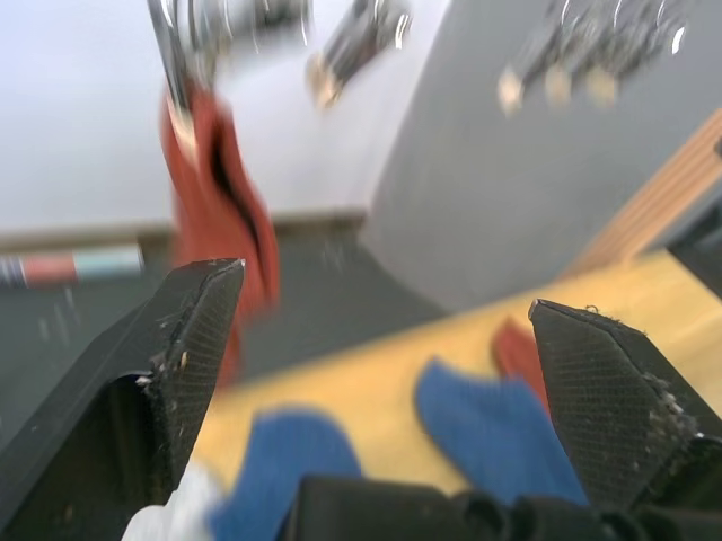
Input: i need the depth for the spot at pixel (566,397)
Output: 9.0 cm.
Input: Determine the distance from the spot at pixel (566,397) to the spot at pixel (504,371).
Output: Best guess: 28.5 cm.
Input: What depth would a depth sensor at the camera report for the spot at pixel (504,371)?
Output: Maybe 35.8 cm.
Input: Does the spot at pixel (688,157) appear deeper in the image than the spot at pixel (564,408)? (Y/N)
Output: Y
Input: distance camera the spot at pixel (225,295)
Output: It's 8.8 cm away.
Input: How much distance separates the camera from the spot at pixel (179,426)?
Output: Looks like 6.7 cm.
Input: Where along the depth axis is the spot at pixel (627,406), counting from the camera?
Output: Maybe 7.1 cm.
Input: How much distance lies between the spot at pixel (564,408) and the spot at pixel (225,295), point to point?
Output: roughly 7.3 cm
